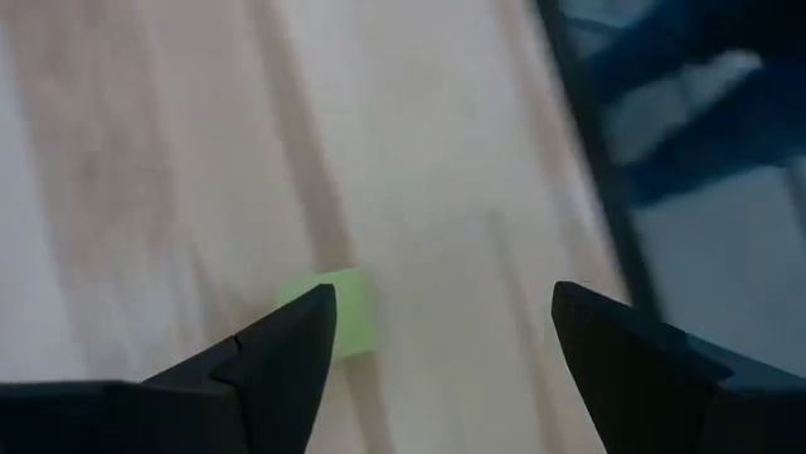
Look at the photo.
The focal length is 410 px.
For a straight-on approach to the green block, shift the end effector 1.1 inches left and 1.3 inches down.
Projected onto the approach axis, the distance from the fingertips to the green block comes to 1.1 inches.
